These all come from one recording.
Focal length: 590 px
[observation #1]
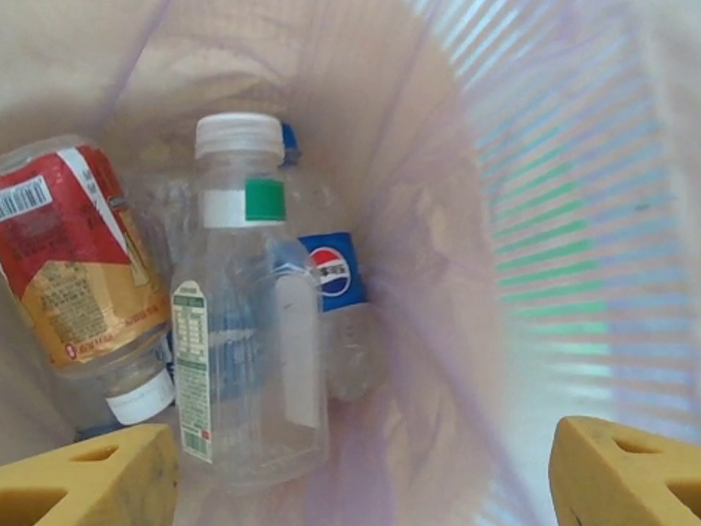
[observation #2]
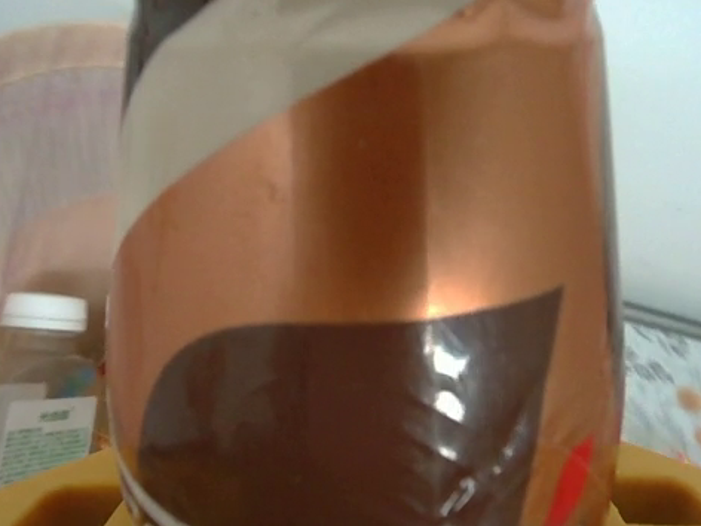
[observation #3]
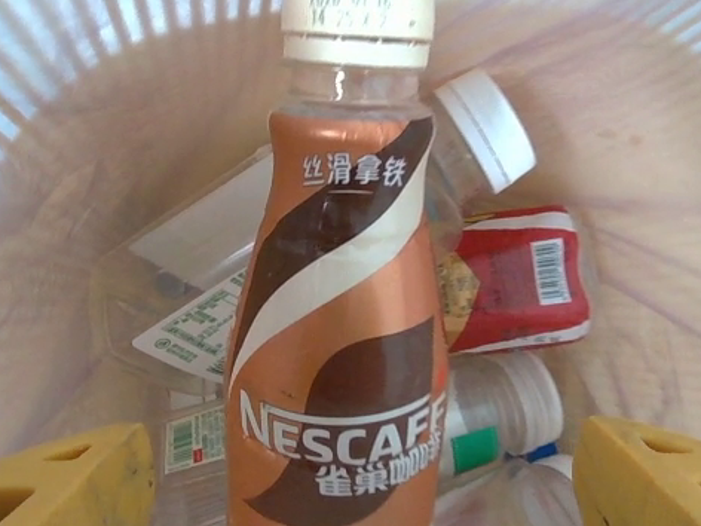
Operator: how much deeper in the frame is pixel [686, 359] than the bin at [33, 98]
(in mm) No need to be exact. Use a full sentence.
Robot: Behind the bin at [33, 98], at a greater camera distance, sits pixel [686, 359], by 99 mm.
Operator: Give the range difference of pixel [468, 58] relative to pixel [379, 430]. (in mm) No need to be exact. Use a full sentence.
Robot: The distance from the camera to pixel [468, 58] minus the distance to pixel [379, 430] comes out to 43 mm.
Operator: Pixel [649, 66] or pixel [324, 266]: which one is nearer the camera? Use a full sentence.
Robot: Between pixel [649, 66] and pixel [324, 266], the one that comes first in depth is pixel [324, 266].
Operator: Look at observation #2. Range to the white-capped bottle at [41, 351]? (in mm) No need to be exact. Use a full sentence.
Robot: The camera is separated from the white-capped bottle at [41, 351] by 298 mm.
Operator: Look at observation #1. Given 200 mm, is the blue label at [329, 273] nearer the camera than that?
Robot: nope
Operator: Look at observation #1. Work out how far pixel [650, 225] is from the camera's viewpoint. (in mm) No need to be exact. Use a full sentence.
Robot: The depth of pixel [650, 225] is 129 mm.
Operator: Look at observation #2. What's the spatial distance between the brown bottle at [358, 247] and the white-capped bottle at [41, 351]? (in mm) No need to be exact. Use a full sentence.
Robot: A straight line from the brown bottle at [358, 247] to the white-capped bottle at [41, 351] would be 296 mm long.
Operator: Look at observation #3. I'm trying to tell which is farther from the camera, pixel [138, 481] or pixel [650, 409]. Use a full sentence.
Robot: Out of pixel [138, 481] and pixel [650, 409], the one further from the camera is pixel [650, 409].
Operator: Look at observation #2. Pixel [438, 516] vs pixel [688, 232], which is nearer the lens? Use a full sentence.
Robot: Of pixel [438, 516] and pixel [688, 232], the shallower in depth is pixel [438, 516].
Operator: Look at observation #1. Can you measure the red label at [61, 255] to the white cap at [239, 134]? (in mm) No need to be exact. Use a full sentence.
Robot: Between the red label at [61, 255] and the white cap at [239, 134], the distance is 91 mm.
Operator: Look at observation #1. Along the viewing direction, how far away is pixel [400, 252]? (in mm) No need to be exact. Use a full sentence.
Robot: The camera depth at pixel [400, 252] is 274 mm.
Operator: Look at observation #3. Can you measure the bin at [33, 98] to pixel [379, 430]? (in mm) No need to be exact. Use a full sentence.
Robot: The distance of the bin at [33, 98] from pixel [379, 430] is about 101 mm.
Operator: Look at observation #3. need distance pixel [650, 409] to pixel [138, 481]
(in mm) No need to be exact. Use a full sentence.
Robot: The actual distance between pixel [650, 409] and pixel [138, 481] is close to 217 mm.
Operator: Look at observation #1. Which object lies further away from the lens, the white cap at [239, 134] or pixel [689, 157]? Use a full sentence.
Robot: Given the white cap at [239, 134] and pixel [689, 157], the farther one from the lens is the white cap at [239, 134].
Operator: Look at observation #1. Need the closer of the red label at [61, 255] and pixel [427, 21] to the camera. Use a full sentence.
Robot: Between the red label at [61, 255] and pixel [427, 21], the one closer to the camera is pixel [427, 21].
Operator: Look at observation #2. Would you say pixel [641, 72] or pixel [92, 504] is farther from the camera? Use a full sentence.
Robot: Between pixel [92, 504] and pixel [641, 72], the one that lies farther from the camera is pixel [641, 72].
